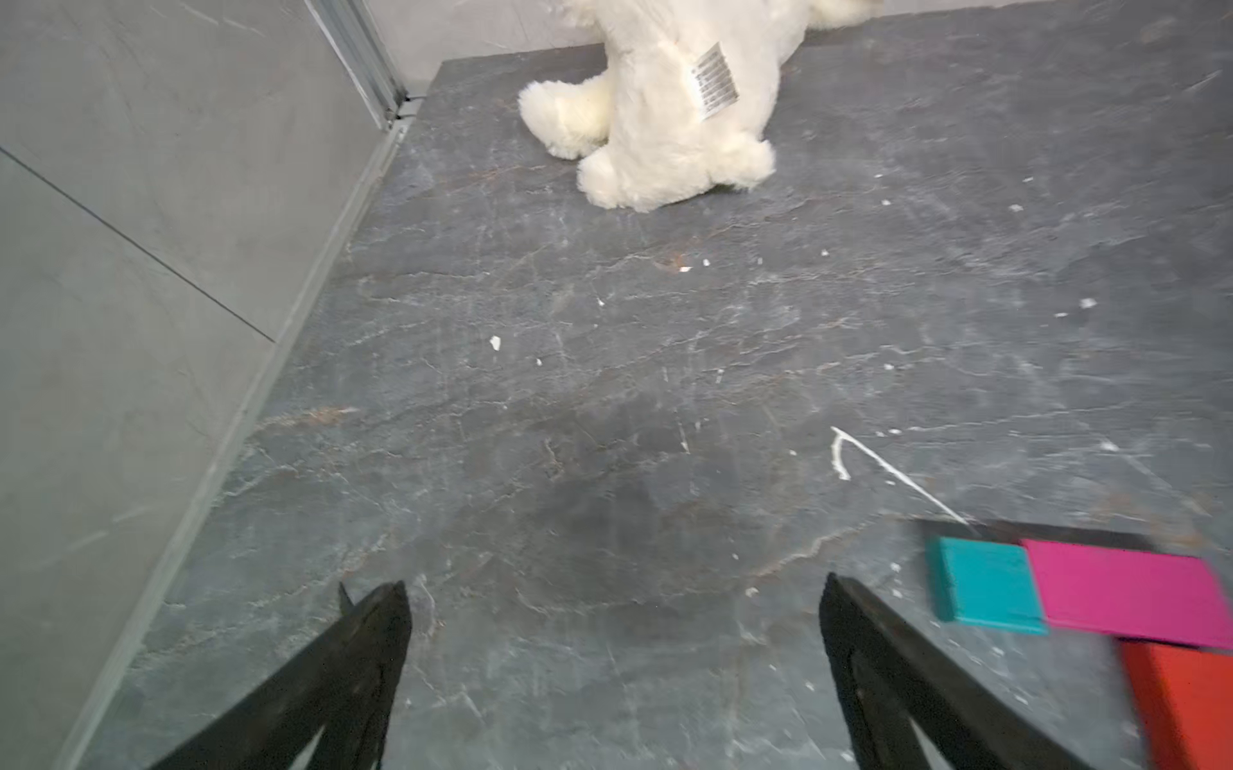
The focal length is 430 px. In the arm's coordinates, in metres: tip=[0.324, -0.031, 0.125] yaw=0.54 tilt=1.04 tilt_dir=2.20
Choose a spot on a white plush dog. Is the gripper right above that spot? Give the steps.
White plush dog: at (627, 121)
Spot straight below the gripper: (650, 637)
Gap right in the picture ≈ 0.002 m
Gap up in the picture ≈ 0.246 m
Picture right, in the arm's axes = (cos(yaw), sin(yaw)) = (cos(0.54), sin(0.54)) = (0.858, 0.514)
Picture up, in the arm's axes = (-sin(yaw), cos(yaw)) = (-0.514, 0.858)
Move = gap right · picture right + gap up · picture up = 0.002 · (0.858, 0.514) + 0.246 · (-0.514, 0.858) = (-0.125, 0.212) m
Target = tip + move = (0.324, -0.031) + (-0.125, 0.212) = (0.199, 0.181) m
Length of the move = √((-0.125)² + 0.212²) = 0.246 m
Lined up (within 0.02 m)? 0.246 ≥ 0.02, so no
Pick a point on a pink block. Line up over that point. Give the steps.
Pink block: at (1115, 591)
Spot straight below the gripper: (650, 637)
Gap right in the picture ≈ 0.173 m
Gap up in the picture ≈ 0.012 m
Picture right, in the arm's axes = (cos(yaw), sin(yaw)) = (cos(0.54), sin(0.54)) = (0.858, 0.514)
Picture up, in the arm's axes = (-sin(yaw), cos(yaw)) = (-0.514, 0.858)
Move = gap right · picture right + gap up · picture up = 0.173 · (0.858, 0.514) + 0.012 · (-0.514, 0.858) = (0.142, 0.099) m
Target = tip + move = (0.324, -0.031) + (0.142, 0.099) = (0.466, 0.068) m
Length of the move = √(0.142² + 0.099²) = 0.173 m
Lined up already (within 0.02 m)? 0.173 ≥ 0.02, so no
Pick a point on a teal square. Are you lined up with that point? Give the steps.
Teal square: at (982, 584)
Spot straight below the gripper: (650, 637)
Gap right in the picture ≈ 0.129 m
Gap up in the picture ≈ 0.016 m
Picture right, in the arm's axes = (cos(yaw), sin(yaw)) = (cos(0.54), sin(0.54)) = (0.858, 0.514)
Picture up, in the arm's axes = (-sin(yaw), cos(yaw)) = (-0.514, 0.858)
Move = gap right · picture right + gap up · picture up = 0.129 · (0.858, 0.514) + 0.016 · (-0.514, 0.858) = (0.102, 0.080) m
Target = tip + move = (0.324, -0.031) + (0.102, 0.080) = (0.426, 0.049) m
Length of the move = √(0.102² + 0.080²) = 0.130 m
Lined up (within 0.02 m)? 0.130 ≥ 0.02, so no
